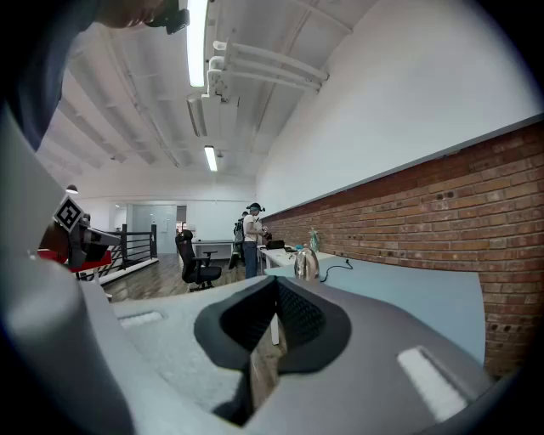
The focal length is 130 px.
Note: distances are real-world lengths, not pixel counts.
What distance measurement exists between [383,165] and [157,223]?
19.165 ft

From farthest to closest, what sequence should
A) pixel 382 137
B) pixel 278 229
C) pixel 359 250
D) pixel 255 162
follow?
pixel 255 162 > pixel 278 229 > pixel 359 250 > pixel 382 137

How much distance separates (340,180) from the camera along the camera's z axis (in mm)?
1051

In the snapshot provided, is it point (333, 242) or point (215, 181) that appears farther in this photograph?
point (215, 181)

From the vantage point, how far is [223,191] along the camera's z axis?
4050 millimetres

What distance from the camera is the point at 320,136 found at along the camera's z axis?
1.247 metres

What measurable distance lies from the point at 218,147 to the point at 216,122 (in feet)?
4.218

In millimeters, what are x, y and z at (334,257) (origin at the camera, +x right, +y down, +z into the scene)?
(596, 426, 1210)

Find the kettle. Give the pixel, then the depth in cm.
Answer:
(306, 264), 67.2 cm

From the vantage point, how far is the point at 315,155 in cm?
136.1

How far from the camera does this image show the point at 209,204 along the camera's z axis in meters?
3.864

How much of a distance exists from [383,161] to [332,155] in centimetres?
52.1

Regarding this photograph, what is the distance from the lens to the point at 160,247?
11.975ft

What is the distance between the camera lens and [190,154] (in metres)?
3.198

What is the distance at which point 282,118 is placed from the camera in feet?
6.730

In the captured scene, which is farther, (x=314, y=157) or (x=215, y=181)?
(x=215, y=181)

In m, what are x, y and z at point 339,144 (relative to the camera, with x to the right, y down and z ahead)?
(0.579, -0.648, 1.014)

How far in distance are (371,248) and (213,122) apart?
8.488 ft
